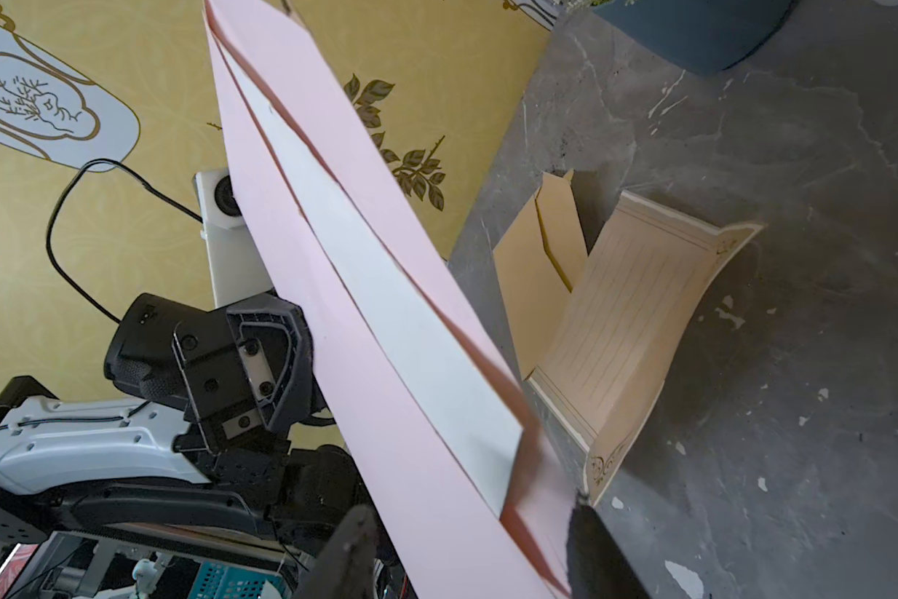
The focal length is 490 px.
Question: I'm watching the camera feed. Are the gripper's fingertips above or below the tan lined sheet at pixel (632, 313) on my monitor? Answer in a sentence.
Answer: The gripper's fingertips appear below the tan lined sheet at pixel (632, 313) in the 2D image.

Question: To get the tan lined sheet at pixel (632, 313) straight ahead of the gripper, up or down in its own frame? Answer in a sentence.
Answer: It's down.

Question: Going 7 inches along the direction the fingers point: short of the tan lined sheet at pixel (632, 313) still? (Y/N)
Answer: Y

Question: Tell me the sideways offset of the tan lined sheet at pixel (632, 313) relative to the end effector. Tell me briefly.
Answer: Best guess: 5.3 inches to the right.

